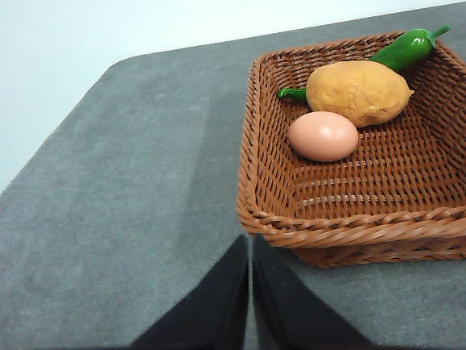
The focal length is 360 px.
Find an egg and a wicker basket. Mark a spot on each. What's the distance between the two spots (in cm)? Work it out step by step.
Egg: pixel (323, 136), depth ≈ 30.0 cm
Wicker basket: pixel (417, 194), depth ≈ 27.6 cm
Difference in the image plane ≈ 7.9 cm
Depth difference = 30.0 - 27.6 = 2.4 cm
Total distance = √(difference in the image plane² + depth difference²) = √(7.9² + 2.4²) = 8.3 cm
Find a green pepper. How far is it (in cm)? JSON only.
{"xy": [415, 43], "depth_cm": 35.8}
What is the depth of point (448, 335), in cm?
19.9
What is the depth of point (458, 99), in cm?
30.9
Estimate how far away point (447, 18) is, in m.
0.620
